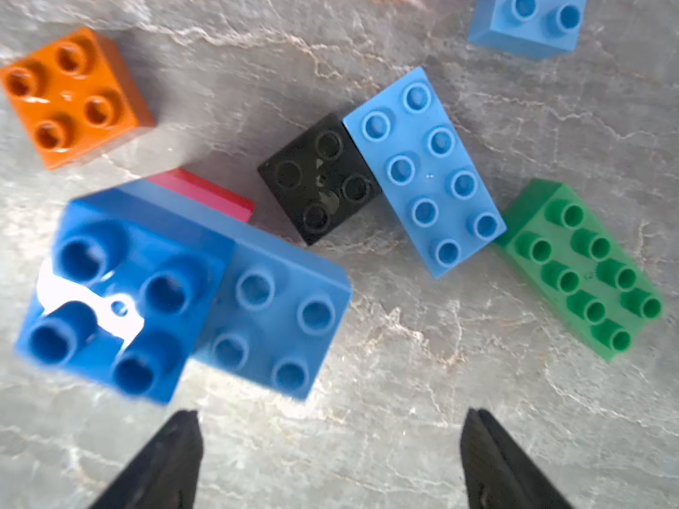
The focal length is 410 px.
1. Suppose wrapping paper unrolled sideways across the frame reached the dark blue square brick located at x=118, y=303 first and the black square located at x=320, y=178 second. Which edge, left or right, did it start at?
left
2. Suppose you list the objects from nearest to farthest relative to the camera. Is the dark blue square brick located at x=118, y=303 listed earlier than the orange square located at x=75, y=98?
yes
3. Would cropping away the left half of the photo leave the dark blue square brick located at x=118, y=303 in it?
no
4. Were this image turned on its side clockwise, would the black square located at x=320, y=178 be shown above or below the orange square located at x=75, y=98?
below
